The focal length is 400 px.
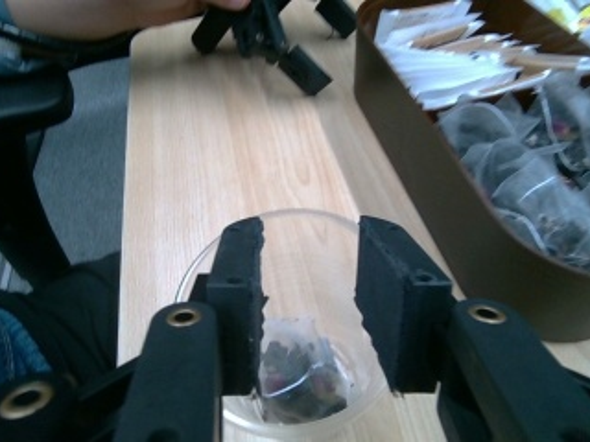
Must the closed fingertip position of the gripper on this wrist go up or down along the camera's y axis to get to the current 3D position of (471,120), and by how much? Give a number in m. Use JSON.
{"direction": "up", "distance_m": 0.060}

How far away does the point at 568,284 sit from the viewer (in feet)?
0.511

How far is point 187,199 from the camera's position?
269mm

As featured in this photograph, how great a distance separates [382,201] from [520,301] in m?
0.099

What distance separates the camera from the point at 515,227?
0.177 meters

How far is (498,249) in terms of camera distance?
0.568 feet

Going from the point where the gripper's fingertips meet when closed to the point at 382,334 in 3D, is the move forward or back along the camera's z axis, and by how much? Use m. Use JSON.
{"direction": "back", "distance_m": 0.027}

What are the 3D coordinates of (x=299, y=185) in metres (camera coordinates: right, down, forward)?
(0.003, -0.024, 0.269)

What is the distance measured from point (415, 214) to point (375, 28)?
5.84 inches

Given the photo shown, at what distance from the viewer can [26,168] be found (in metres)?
0.360

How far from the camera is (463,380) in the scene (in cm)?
6.7

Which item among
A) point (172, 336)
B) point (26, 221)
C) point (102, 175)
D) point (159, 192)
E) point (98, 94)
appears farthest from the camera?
point (98, 94)

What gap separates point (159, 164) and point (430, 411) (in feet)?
0.762

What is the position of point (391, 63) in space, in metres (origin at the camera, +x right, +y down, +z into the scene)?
(0.057, -0.094, 0.240)

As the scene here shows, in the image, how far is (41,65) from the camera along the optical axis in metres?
0.319

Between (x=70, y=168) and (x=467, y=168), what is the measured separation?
1.188 m

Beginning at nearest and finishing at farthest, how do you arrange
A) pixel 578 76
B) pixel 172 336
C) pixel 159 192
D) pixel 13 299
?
1. pixel 172 336
2. pixel 578 76
3. pixel 159 192
4. pixel 13 299

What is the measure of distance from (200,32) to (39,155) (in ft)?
3.472

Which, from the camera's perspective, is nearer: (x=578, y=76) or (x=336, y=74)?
(x=578, y=76)

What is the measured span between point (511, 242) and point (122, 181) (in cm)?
108.6

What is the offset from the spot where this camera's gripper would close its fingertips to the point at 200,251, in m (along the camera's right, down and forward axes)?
(-0.062, 0.012, 0.130)

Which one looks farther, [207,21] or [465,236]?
[207,21]

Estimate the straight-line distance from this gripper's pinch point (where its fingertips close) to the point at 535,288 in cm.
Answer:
11.1

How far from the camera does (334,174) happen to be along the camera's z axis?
0.273m

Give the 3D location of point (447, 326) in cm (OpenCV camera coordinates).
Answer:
(2.8, 1.9, 7.5)

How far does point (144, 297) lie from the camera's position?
226 millimetres

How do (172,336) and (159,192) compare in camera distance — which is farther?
(159,192)
